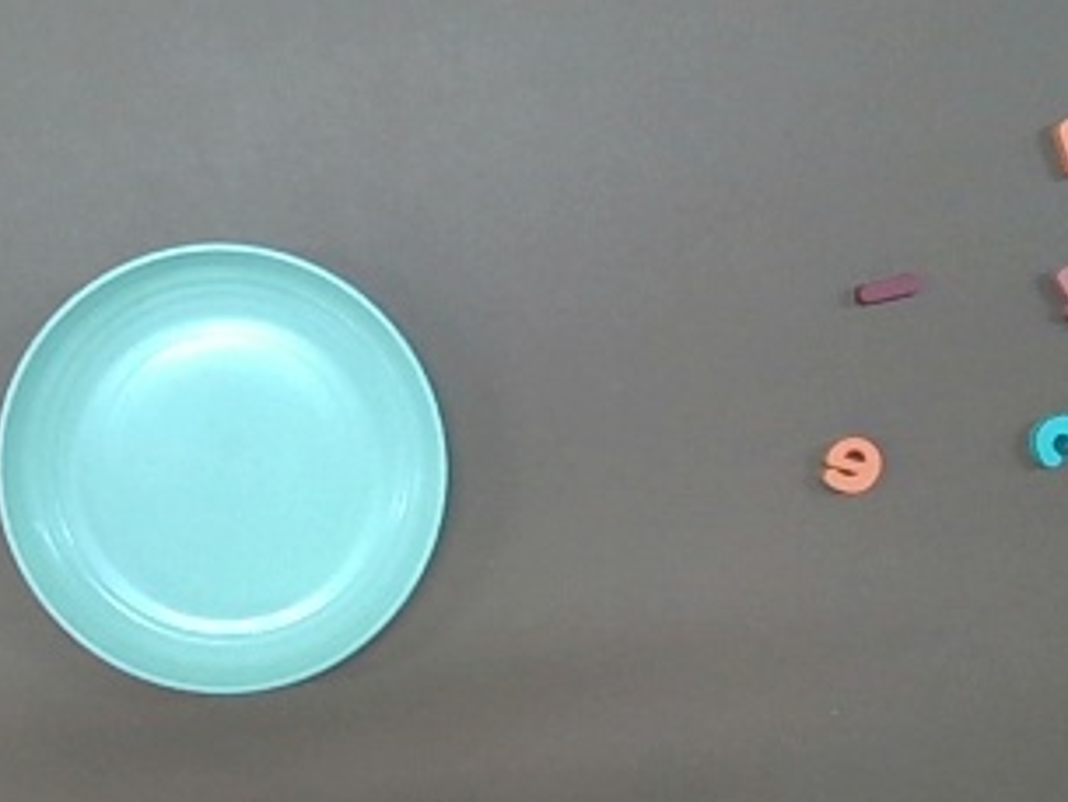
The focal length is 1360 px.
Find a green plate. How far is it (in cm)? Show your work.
Location: (222, 471)
Endpoints: (222, 246), (222, 695)
Span in pixels = 695 - 246 = 449 px
Physical span ≈ 19.7 cm
Depth = focal length · physical span / span in pixels = 1360 · 19.7 / 449 = 59.7 cm
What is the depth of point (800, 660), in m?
0.637
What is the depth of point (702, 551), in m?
0.629
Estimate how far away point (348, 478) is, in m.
0.612
